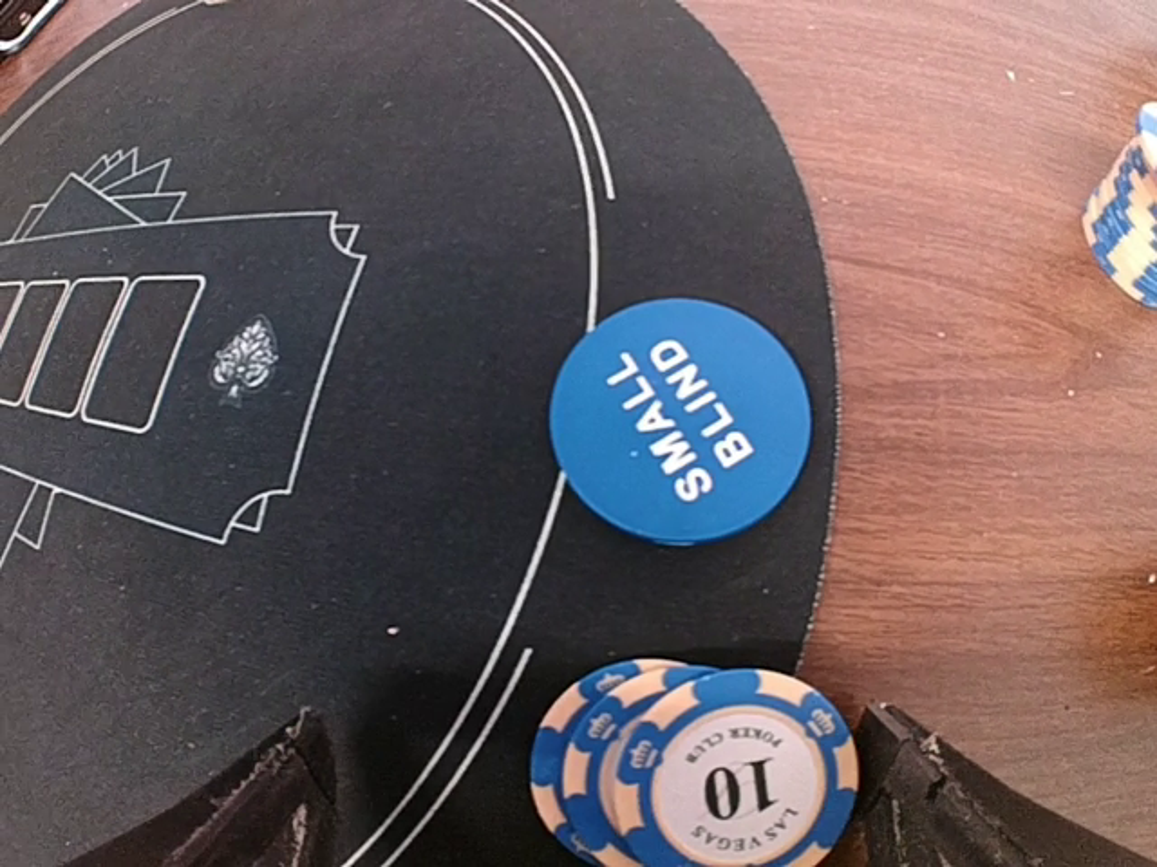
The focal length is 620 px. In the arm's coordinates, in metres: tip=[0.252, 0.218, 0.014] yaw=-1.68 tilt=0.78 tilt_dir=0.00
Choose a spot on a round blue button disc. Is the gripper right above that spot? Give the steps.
Round blue button disc: pixel (680, 407)
Where the gripper would land: (597, 757)
Gap right in the picture ~ 0.016 m
Gap up in the picture ~ 0.062 m
Picture right, in the arm's axes = (cos(yaw), sin(yaw)) = (cos(-1.68), sin(-1.68)) = (-0.109, -0.994)
Picture up, in the arm's axes = (-sin(yaw), cos(yaw)) = (0.994, -0.109)
Move = gap right * picture right + gap up * picture up = 0.016 * (-0.109, -0.994) + 0.062 * (0.994, -0.109) = (0.060, -0.023) m
New position = tip + move = (0.252, 0.218) + (0.060, -0.023) = (0.312, 0.195) m
Length of the move = sqrt(0.060**2 + (-0.023)**2) = 0.064 m
Lined up (within 0.02 m)? 0.064 >= 0.02, so no
